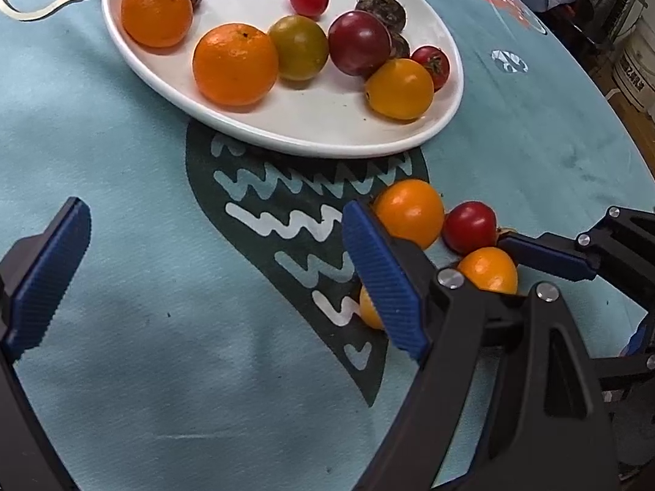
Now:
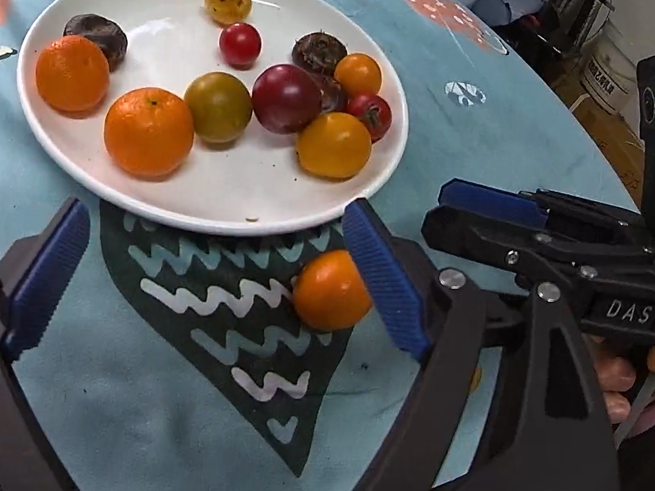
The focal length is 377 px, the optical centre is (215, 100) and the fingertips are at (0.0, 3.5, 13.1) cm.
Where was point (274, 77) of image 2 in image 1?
[348, 22]
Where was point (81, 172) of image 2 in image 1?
[175, 93]
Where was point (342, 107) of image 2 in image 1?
[407, 56]
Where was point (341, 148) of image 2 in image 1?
[408, 90]
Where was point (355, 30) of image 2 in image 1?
out of view
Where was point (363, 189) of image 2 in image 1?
[425, 130]
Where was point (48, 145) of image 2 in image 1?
[141, 70]
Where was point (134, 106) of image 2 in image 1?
[226, 36]
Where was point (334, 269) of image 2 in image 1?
[405, 197]
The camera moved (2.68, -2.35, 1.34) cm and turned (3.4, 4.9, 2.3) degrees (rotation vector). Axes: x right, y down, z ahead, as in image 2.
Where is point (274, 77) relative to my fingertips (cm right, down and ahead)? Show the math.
In image 1: (348, 22)
Lens distortion: too large to triangulate
Depth ≈ 20.0 cm
Right of the camera = (x - centre x) · depth / focal length = (274 - 215) · 20.0 / 377 = 3.1 cm
Down from the camera = (y - centre y) · depth / focal length = (77 - 100) · 20.0 / 377 = -1.2 cm
Offset = (right, down, depth) - fingertips = (3.1, -1.2, 20.0) - (0.0, 3.5, 13.1) = (3.1, -4.7, 6.9) cm
Between the fingers? no
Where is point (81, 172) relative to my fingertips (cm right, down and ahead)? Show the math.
In image 1: (175, 93)
Lens distortion: too large to triangulate
Depth ≈ 15.4 cm
Right of the camera ≈ -5.8 cm
Down from the camera ≈ 3.1 cm
Offset = (right, down, depth) - fingertips = (-5.8, 3.1, 15.4) - (0.0, 3.5, 13.1) = (-5.8, -0.4, 2.3) cm
Between the fingers? no
